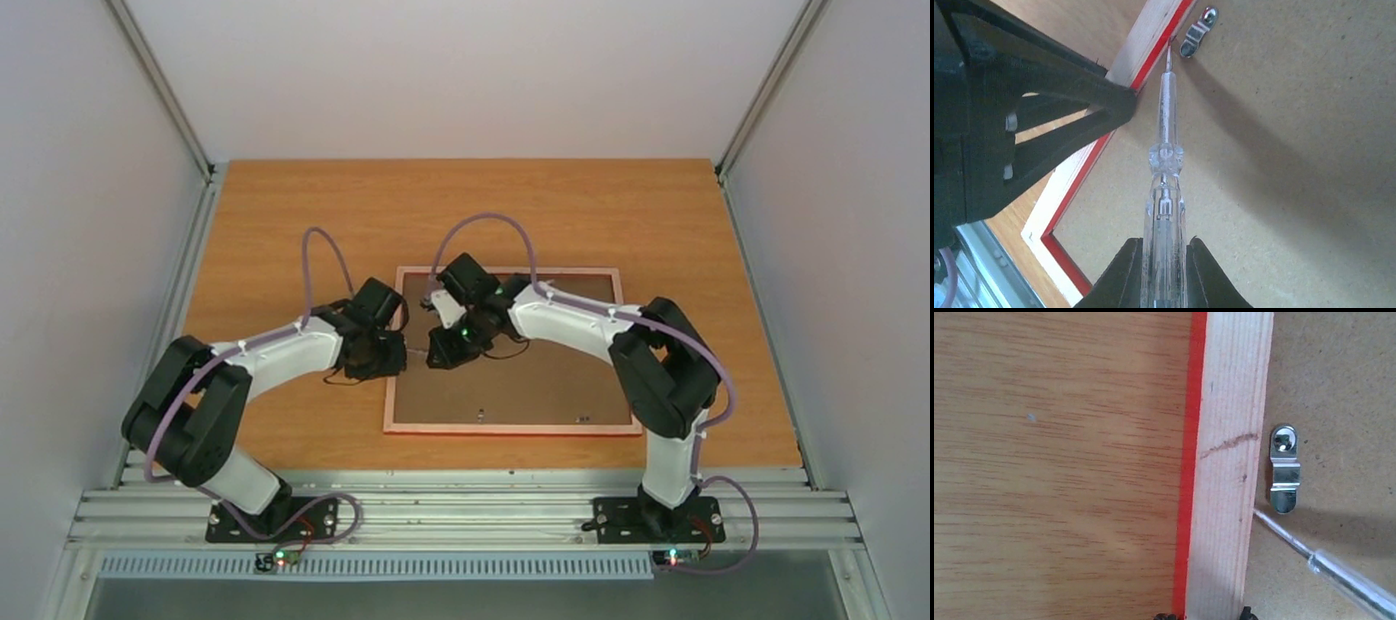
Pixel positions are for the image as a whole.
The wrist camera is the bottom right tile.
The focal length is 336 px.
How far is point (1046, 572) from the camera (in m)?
0.094
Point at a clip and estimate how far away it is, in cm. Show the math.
Location: (1284, 469)
Endpoints: (1285, 424), (1285, 512)
Span in the image = 512 - 424 = 88 px
Real span ≈ 2.4 cm
Depth = focal length · real span / span in the image = 336 · 2.4 / 88 = 9.2 cm
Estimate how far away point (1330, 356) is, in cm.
9.0
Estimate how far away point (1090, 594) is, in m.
0.098
